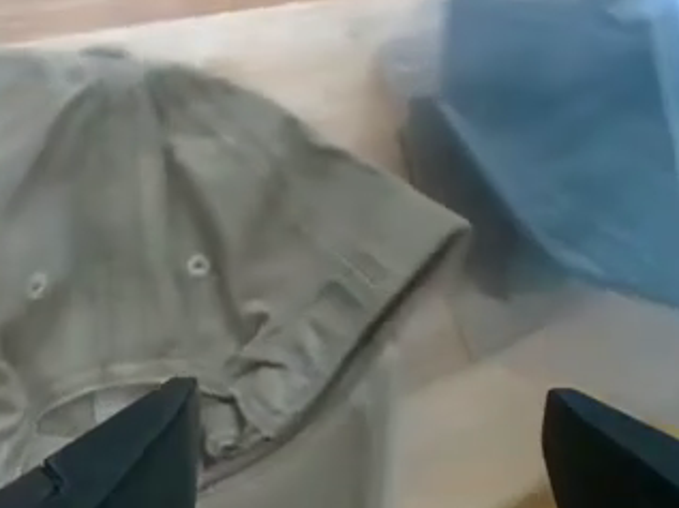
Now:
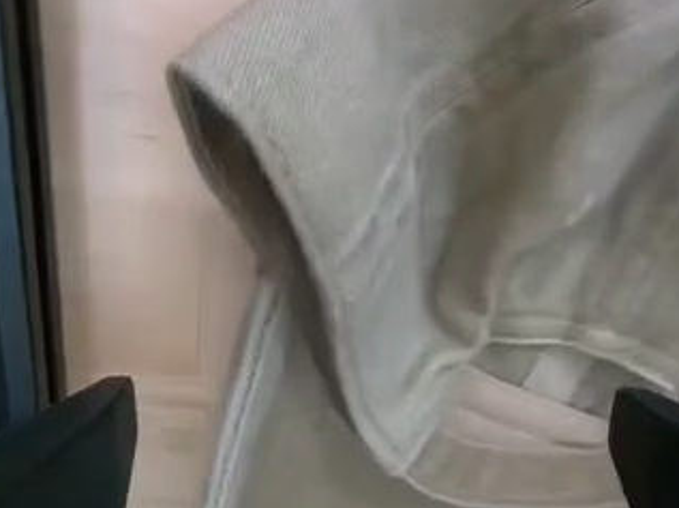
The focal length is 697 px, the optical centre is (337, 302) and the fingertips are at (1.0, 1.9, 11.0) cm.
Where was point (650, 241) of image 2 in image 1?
[118, 289]
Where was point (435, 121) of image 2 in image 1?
out of view
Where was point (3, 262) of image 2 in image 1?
out of view
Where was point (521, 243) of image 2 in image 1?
out of view
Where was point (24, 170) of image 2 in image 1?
out of view
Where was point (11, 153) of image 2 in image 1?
out of view
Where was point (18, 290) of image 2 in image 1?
out of view
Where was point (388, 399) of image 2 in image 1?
out of view
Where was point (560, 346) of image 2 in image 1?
[103, 389]
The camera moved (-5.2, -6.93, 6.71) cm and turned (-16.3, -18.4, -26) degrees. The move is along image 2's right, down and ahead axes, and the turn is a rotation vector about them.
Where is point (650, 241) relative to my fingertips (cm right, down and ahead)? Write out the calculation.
Match in image 1: (118, 289)
Lens distortion: small
With the camera's turn undone = (118, 289) rotated by (16.3, 18.4, 26) degrees = (410, 46)
Disparity in x = 410 - 650 = -240 px
Pixels from centre = 410 - 337 = 73 px
Depth = (focal length · move right - pixels from centre · move ahead) / disparity = (697 · (-5.2) - 73 · 6.71) / (-240) = (-3624.4 - 489.83) / (-240) = -4114.23 / (-240) = 17.1 cm
Right of the camera = (x - centre x) · depth / focal length = (650 - 337) · 17.1 / 697 = 7.7 cm
Down from the camera = (y - centre y) · depth / focal length = (241 - 302) · 17.1 / 697 = -1.5 cm
Offset = (right, down, depth) - fingertips = (7.7, -1.5, 17.1) - (1.0, 1.9, 11.0) = (6.7, -3.4, 6.1) cm
If I closed now, would that point be between the fingertips? no
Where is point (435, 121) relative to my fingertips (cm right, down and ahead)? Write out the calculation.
Match in image 1: out of view, so can't triangulate
Estimated depth ≈ 15.1 cm
Right of the camera = (x - centre x) · depth / focal length = (435 - 337) · 15.1 / 697 = 2.1 cm
Down from the camera = (y - centre y) · depth / focal length = (121 - 302) · 15.1 / 697 = -3.9 cm
Offset = (right, down, depth) - fingertips = (2.1, -3.9, 15.1) - (1.0, 1.9, 11.0) = (1.1, -5.8, 4.1) cm
If I closed now, would that point be between the fingertips? no
